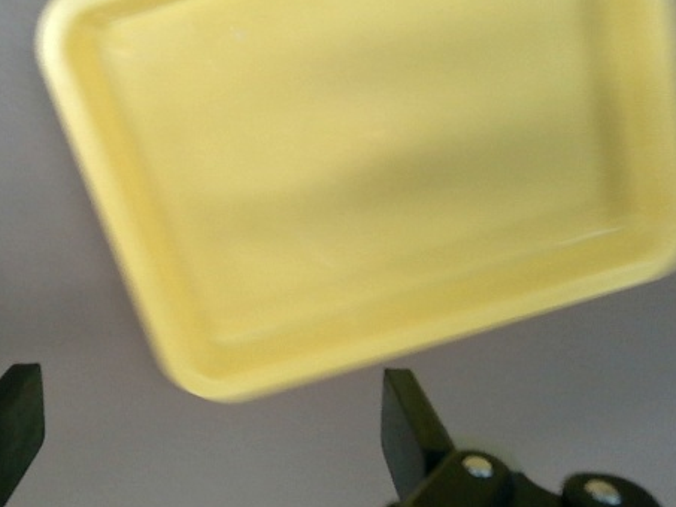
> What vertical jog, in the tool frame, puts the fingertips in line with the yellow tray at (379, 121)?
Up: 0.067 m.
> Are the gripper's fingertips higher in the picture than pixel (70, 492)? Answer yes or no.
Yes.
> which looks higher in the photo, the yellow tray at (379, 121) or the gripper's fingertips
The yellow tray at (379, 121).
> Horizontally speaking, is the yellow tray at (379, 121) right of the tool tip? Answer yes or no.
Yes
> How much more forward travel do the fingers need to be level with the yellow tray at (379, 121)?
About 0.192 m.
